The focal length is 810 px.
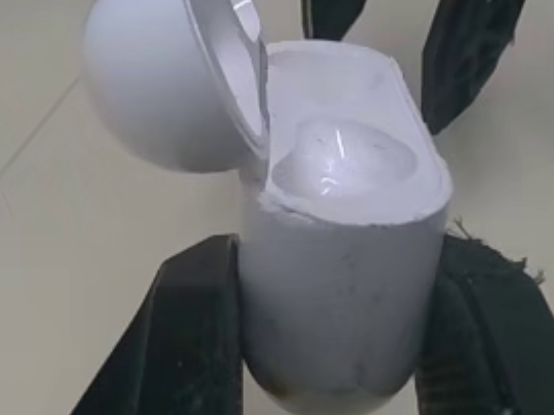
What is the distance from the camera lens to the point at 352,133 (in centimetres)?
8.4

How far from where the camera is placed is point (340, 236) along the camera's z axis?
0.240 feet

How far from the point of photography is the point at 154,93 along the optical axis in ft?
0.249

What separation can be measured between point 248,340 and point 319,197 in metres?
0.019

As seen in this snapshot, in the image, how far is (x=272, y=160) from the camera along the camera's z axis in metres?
0.079

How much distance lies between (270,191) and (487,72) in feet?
0.650

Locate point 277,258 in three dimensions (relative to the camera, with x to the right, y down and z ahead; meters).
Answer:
(0.000, 0.005, 0.077)

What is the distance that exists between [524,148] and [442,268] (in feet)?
0.815

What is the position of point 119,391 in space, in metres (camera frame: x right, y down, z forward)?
(-0.013, 0.016, 0.068)

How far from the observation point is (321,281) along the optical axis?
3.00 inches

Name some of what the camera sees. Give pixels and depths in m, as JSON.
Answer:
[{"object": "case", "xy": [342, 252], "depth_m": 0.074}]

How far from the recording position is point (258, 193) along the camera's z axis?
0.254 ft

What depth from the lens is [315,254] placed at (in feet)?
0.245

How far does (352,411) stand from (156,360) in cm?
2.7

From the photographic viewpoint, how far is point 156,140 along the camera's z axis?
80 mm
